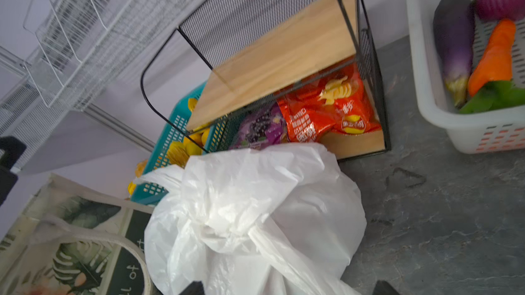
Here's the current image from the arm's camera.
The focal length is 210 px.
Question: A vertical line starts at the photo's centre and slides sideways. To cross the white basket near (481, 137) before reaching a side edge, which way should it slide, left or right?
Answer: Right

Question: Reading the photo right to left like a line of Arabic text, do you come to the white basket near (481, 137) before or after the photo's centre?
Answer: Before

